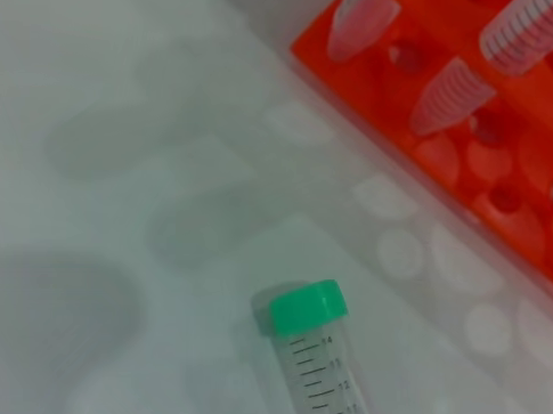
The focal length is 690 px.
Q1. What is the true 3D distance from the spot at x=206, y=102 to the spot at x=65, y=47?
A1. Just about 4.4 cm.

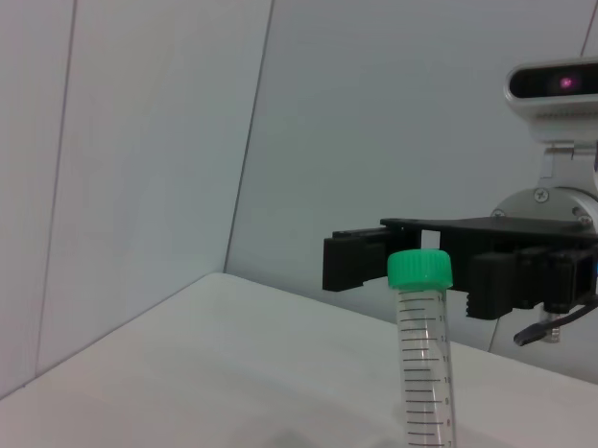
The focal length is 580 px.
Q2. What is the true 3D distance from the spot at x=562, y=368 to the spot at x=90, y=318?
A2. Just about 59.3 cm.

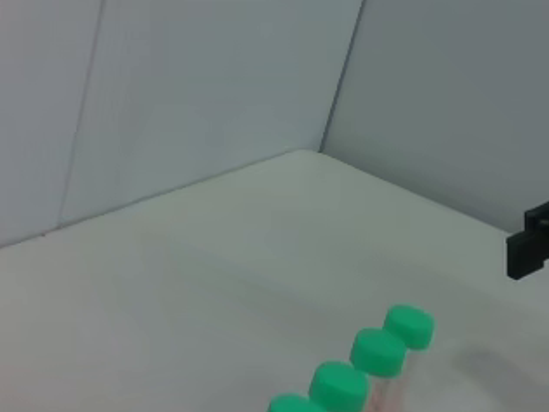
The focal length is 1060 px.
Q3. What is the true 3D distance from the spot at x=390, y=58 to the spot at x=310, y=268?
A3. Just about 30.3 cm.

